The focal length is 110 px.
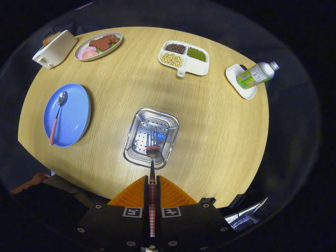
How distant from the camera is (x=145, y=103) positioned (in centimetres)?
28.2

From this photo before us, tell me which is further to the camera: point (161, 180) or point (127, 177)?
point (127, 177)

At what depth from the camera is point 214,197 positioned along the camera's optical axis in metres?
0.28

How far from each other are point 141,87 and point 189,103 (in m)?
0.14

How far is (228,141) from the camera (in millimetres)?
300

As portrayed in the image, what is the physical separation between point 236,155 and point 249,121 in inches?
5.30

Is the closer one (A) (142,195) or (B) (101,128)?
(A) (142,195)

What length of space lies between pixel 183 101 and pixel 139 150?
0.590 ft

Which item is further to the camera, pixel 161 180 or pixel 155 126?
pixel 155 126

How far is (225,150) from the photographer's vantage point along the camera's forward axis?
0.972 ft

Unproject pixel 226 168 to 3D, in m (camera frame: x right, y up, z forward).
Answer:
(0.181, -0.143, 0.292)

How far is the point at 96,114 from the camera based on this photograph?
26.3cm

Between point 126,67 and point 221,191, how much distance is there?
52.9 cm

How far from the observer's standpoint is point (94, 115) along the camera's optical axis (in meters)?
0.26

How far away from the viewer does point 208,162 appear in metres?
0.29

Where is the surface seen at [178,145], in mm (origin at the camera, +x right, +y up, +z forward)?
(26, -56, 281)

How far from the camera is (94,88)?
26.7cm
